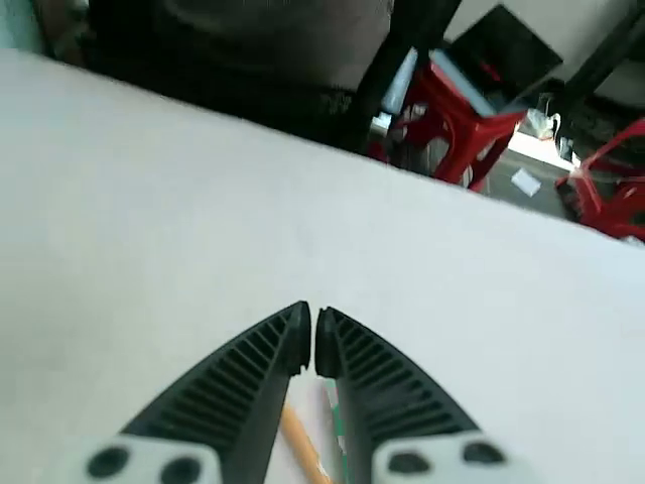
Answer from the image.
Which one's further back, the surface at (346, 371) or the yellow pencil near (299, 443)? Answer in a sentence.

Comparing the surface at (346, 371) with the yellow pencil near (299, 443), the object at greater depth is the yellow pencil near (299, 443).

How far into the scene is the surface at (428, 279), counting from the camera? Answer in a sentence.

Seen from the camera, the surface at (428, 279) lies at a depth of 38.5 centimeters.

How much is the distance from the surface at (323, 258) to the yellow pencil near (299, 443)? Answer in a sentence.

distance from the surface at (323, 258) to the yellow pencil near (299, 443) is roughly 13.7 centimeters

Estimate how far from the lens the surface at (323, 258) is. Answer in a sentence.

Relative to the camera, the surface at (323, 258) sits at a depth of 36.3 centimeters.

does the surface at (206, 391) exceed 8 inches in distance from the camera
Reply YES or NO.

NO

